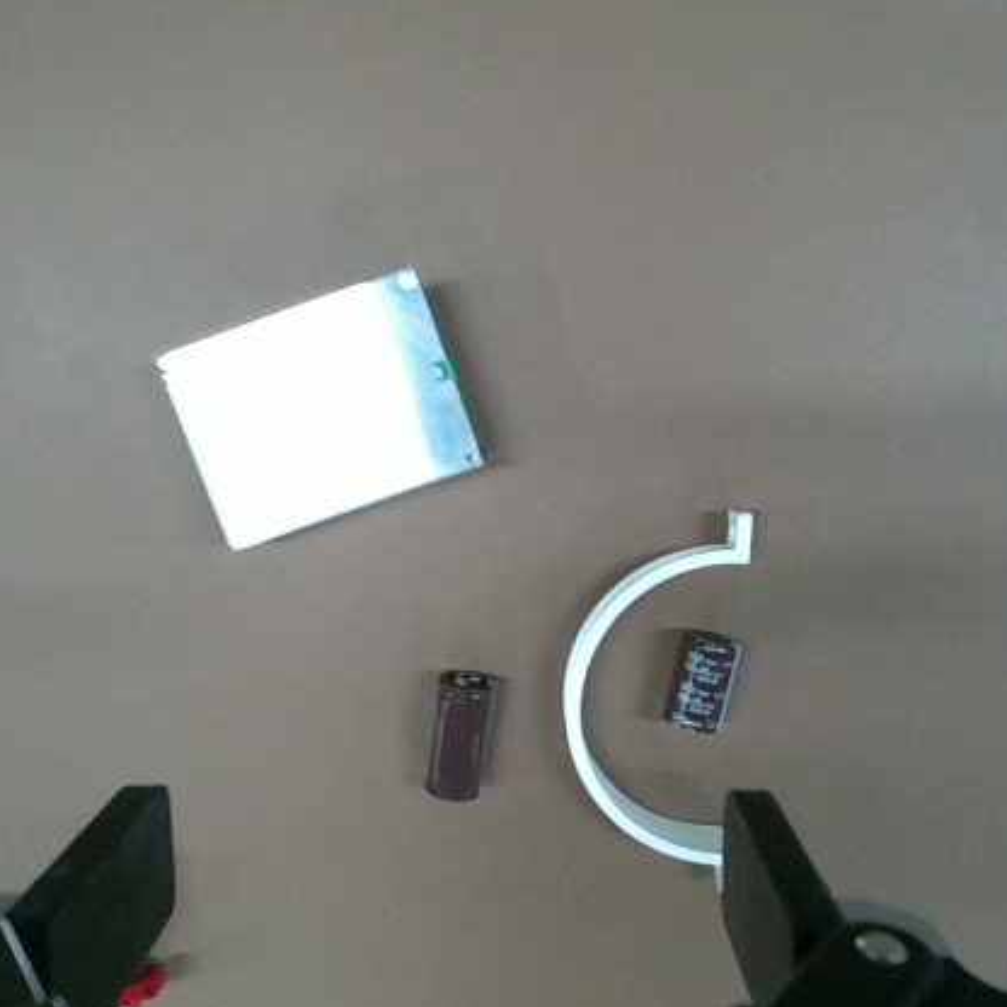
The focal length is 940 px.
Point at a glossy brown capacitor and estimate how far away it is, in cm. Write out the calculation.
Pixel: (463, 712)
Edge pixels: (452, 800), (468, 671)
Size in pixels = √((468 − 452)² + (800 − 671)²) = 130 px
Real size ≈ 6.7 cm
Distance from the camera = focal length × real size / size in pixels = 940 × 6.7 / 130 = 48.4 cm
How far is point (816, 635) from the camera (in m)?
0.494
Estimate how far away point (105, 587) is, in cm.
49.7
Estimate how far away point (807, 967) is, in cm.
10.5
